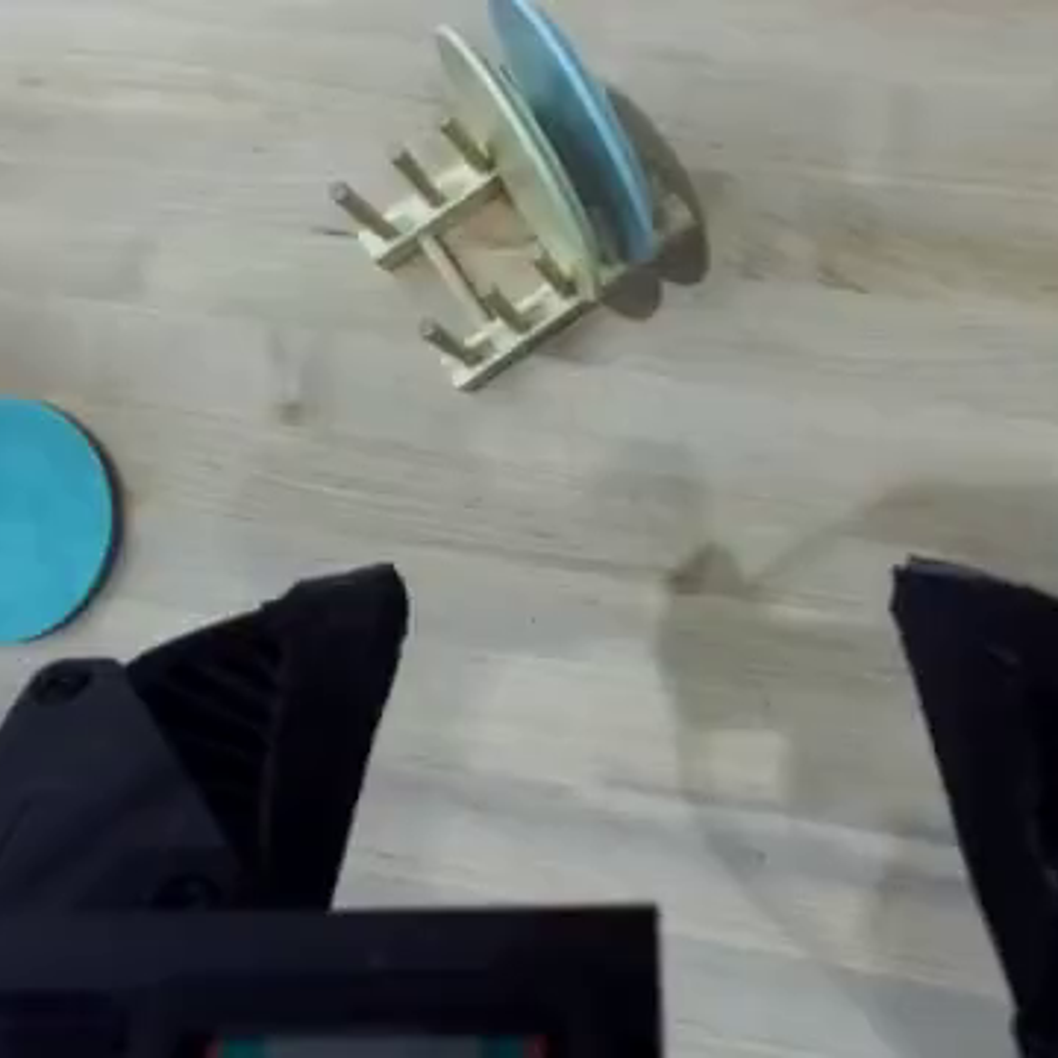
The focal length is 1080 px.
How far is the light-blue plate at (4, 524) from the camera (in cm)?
50.6
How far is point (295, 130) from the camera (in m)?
0.50
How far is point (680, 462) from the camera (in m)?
0.47
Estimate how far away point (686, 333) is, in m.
0.47
